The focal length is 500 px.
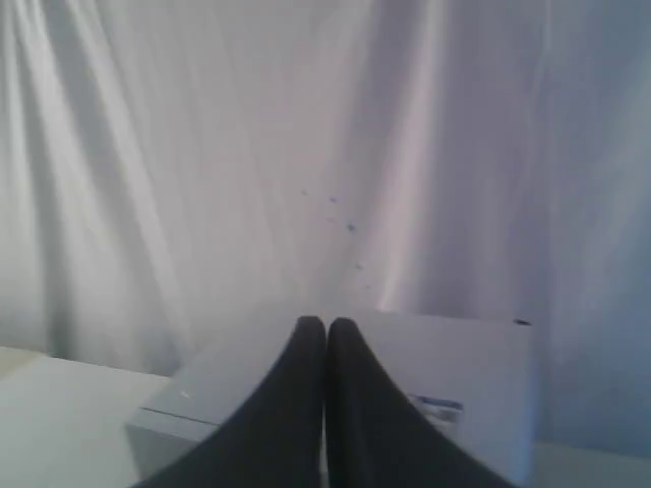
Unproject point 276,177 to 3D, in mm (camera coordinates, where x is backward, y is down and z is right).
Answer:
(-852, -76, -82)

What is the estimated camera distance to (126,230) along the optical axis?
1041 millimetres

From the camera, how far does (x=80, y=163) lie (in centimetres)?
101.6

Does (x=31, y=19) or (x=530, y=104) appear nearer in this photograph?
(x=530, y=104)

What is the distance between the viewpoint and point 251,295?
978 mm

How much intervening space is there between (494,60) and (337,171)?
281 millimetres

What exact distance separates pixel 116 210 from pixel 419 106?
65.8 cm

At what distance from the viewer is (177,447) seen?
1.889 ft

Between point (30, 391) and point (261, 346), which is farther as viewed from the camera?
point (30, 391)

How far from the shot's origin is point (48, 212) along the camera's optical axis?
1.118 m

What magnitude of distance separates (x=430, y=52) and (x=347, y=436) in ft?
2.227

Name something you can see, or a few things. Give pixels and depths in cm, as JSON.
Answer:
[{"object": "curtain", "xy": [154, 153], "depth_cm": 93.2}]

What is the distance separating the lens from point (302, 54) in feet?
2.463

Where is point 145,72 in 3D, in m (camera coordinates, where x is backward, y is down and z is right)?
(-0.870, -0.258, -0.307)

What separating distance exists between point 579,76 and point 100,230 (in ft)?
3.047

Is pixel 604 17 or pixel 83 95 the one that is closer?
pixel 604 17

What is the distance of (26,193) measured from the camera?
112.3 centimetres

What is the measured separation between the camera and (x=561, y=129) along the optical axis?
2.134 feet
